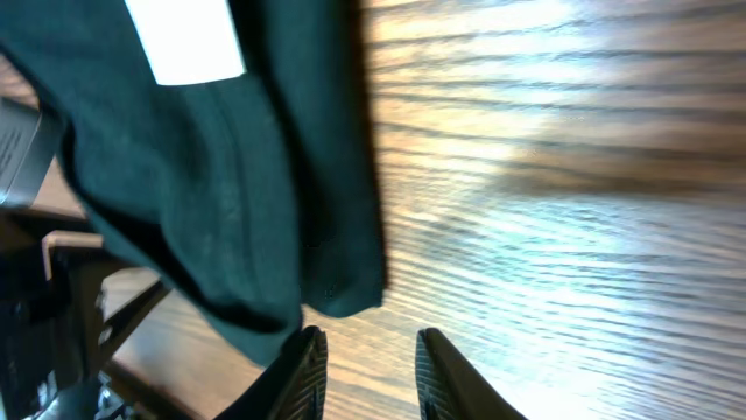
How far apart sideways are the gripper tips and the garment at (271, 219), and in what direction (mm)? Count right as positive.
-37
Report the distance the garment lies ahead of the fingertips along the gripper's heading. Use mm.
53
